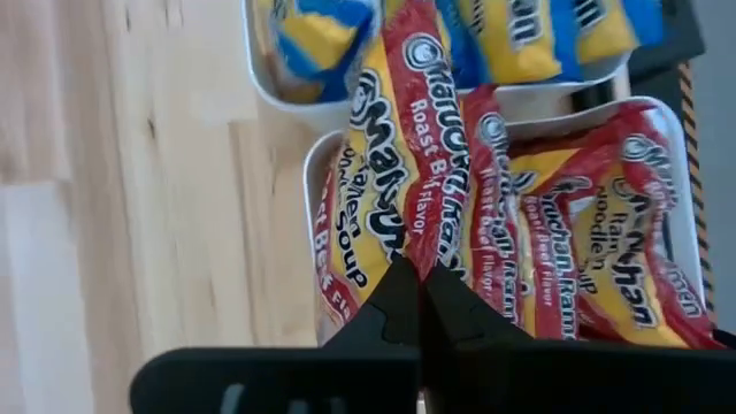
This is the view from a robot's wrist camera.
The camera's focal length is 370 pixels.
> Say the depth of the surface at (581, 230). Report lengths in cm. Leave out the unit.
18.9
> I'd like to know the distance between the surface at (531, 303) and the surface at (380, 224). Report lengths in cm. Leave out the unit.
9.0
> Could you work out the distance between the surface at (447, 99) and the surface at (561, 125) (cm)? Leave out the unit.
9.5
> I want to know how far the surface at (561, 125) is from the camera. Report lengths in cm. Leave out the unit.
17.9
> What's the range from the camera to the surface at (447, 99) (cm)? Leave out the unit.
11.5
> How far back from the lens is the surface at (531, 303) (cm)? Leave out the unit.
16.1
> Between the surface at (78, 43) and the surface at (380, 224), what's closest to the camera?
surface at (380, 224)
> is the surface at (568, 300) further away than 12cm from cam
Yes.
